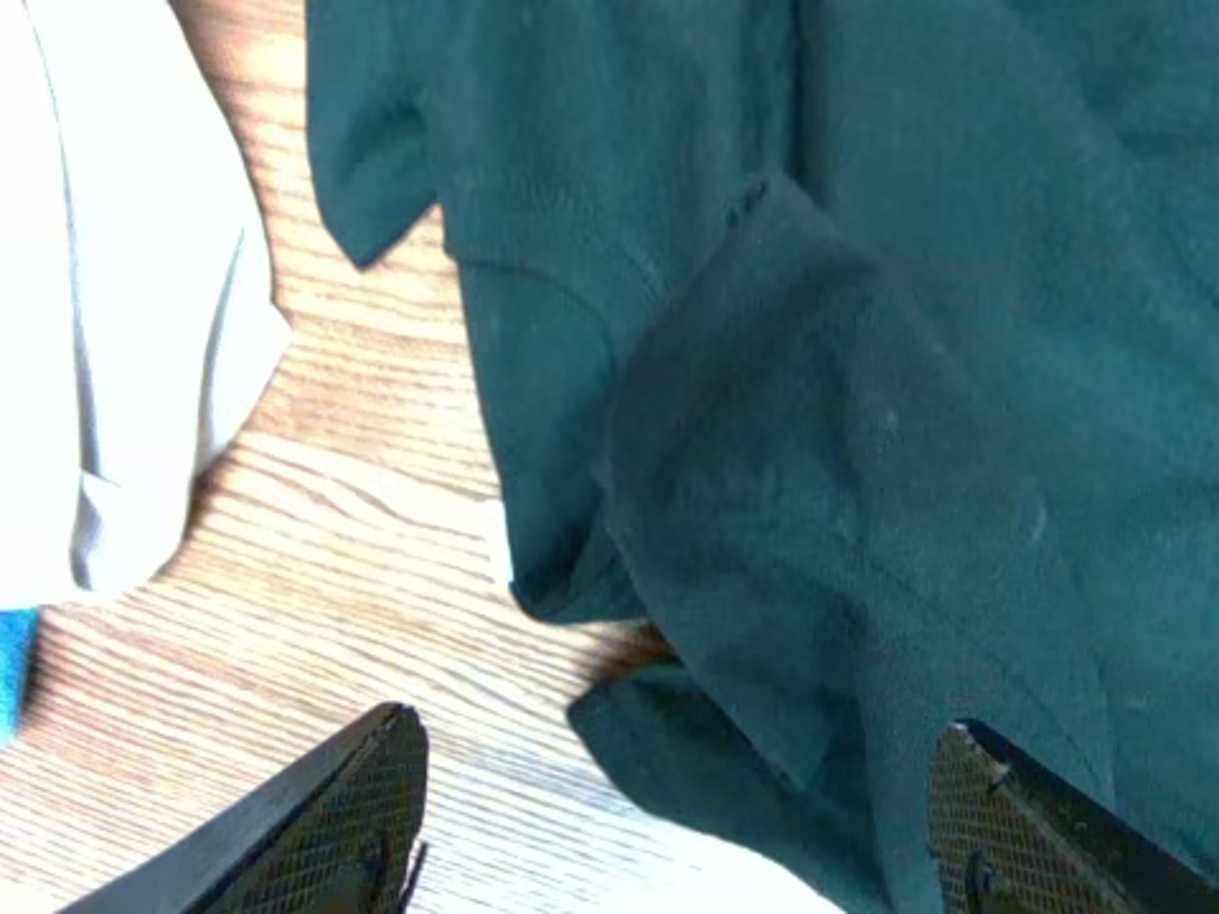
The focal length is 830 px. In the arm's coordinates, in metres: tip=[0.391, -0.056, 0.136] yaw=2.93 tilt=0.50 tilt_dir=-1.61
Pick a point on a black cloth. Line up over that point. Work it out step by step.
Black cloth: at (989, 407)
Spot straight below the gripper: (721, 602)
Gap right in the picture ≈ 0.072 m
Gap up in the picture ≈ 0.053 m
Picture right, in the arm's axes = (cos(yaw), sin(yaw)) = (cos(2.93), sin(2.93)) = (-0.978, 0.210)
Picture up, in the arm's axes = (-sin(yaw), cos(yaw)) = (-0.210, -0.978)
Move = gap right × picture right + gap up × picture up = 0.072 × (-0.978, 0.210) + 0.053 × (-0.210, -0.978) = (-0.082, -0.037) m
New position = tip + move = (0.391, -0.056) + (-0.082, -0.037) = (0.309, -0.093) m
Length of the move = √((-0.082)² + (-0.037)²) = 0.090 m
Lined up to begin with (within 0.02 m)? 0.090 ≥ 0.02, so no
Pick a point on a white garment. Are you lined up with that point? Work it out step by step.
White garment: at (67, 250)
Spot straight below the gripper: (721, 602)
Gap right in the picture ≈ -0.171 m
Gap up in the picture ≈ 0.091 m
Picture right, in the arm's axes = (cos(yaw), sin(yaw)) = (cos(2.93), sin(2.93)) = (-0.978, 0.210)
Picture up, in the arm's axes = (-sin(yaw), cos(yaw)) = (-0.210, -0.978)
Move = gap right × picture right + gap up × picture up = -0.171 × (-0.978, 0.210) + 0.091 × (-0.210, -0.978) = (0.148, -0.125) m
New position = tip + move = (0.391, -0.056) + (0.148, -0.125) = (0.539, -0.181) m
Length of the move = √(0.148² + (-0.125)²) = 0.194 m
Lined up (within 0.02 m)? 0.194 ≥ 0.02, so no
